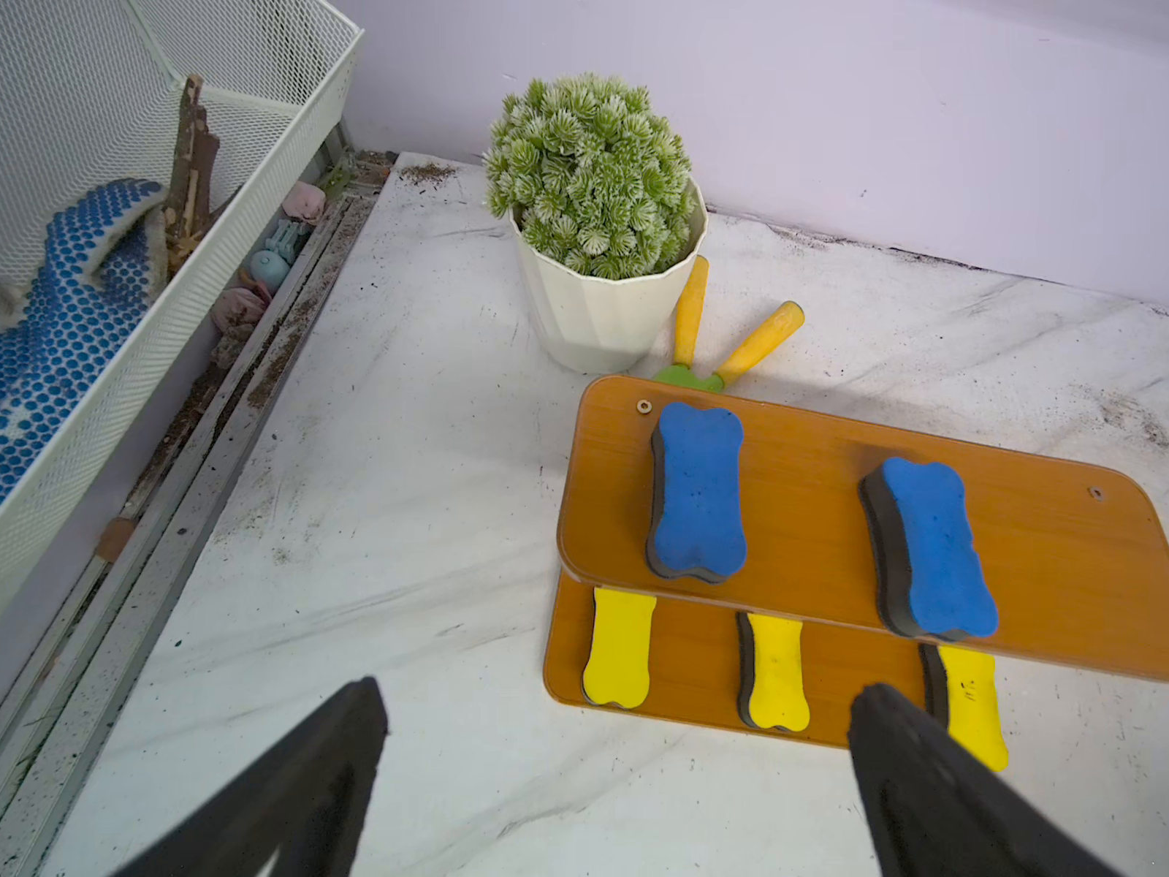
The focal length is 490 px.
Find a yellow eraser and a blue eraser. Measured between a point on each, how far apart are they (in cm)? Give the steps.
Yellow eraser: pixel (618, 662), depth ≈ 29.4 cm
Blue eraser: pixel (696, 543), depth ≈ 19.2 cm
Difference across the image ≈ 9.4 cm
Depth difference = 29.4 - 19.2 = 10.2 cm
Distance = √(difference across the image² + depth difference²) = √(9.4² + 10.2²) = 13.9 cm
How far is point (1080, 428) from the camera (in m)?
0.465
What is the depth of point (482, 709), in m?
0.299
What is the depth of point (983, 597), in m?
0.197
